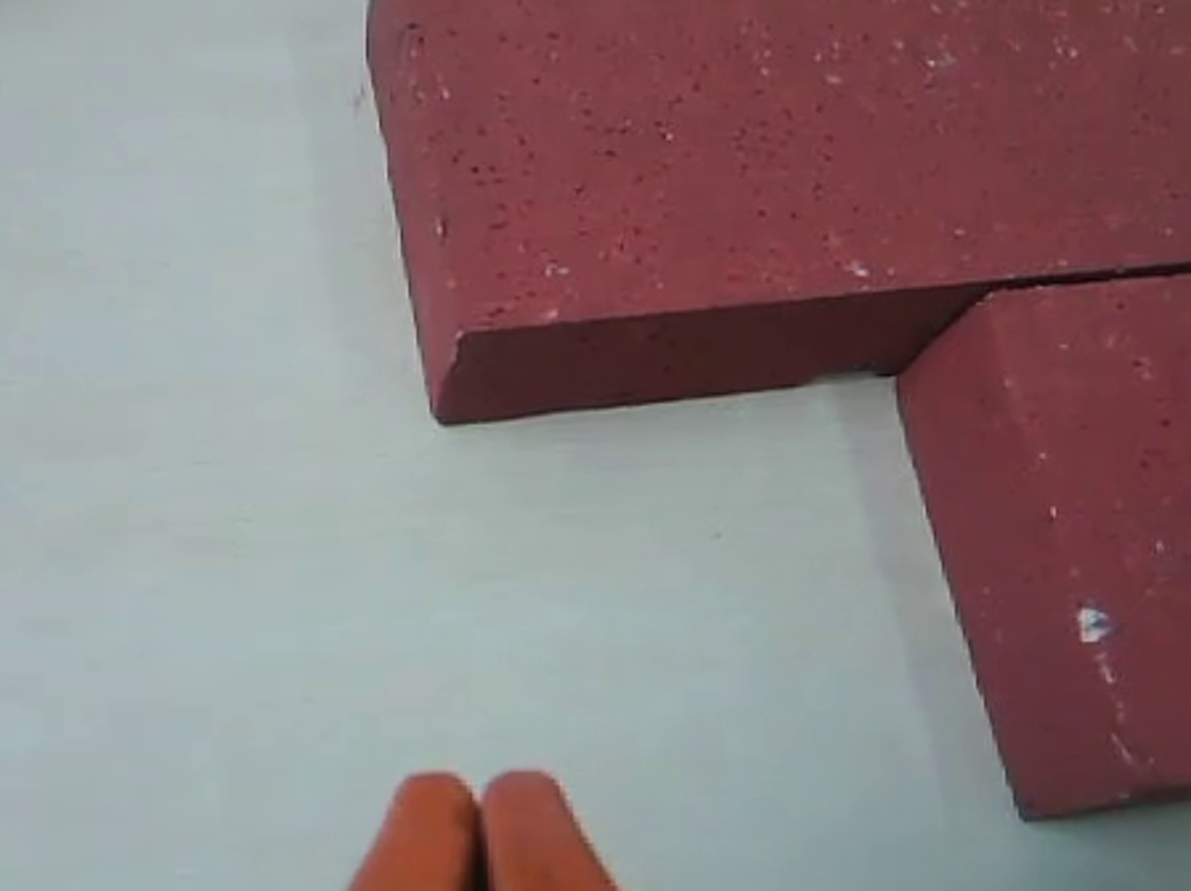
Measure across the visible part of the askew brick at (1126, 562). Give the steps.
Actual size ≈ 12.0 cm
Edge pixels: (1103, 286), (1146, 796)
Size in pixels = √((1146 - 1103)² + (796 - 286)²) = 512 px
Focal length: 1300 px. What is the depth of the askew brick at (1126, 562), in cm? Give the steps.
Distance = focal length × actual size / size in pixels = 1300 × 12.0 / 512 = 30.5 cm
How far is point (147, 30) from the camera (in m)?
0.361
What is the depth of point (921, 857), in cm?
31.1
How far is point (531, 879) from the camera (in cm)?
9.5
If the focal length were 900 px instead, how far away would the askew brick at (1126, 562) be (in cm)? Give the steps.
Distance = focal length × actual size / size in pixels = 900 × 12.0 / 512 = 21.1 cm
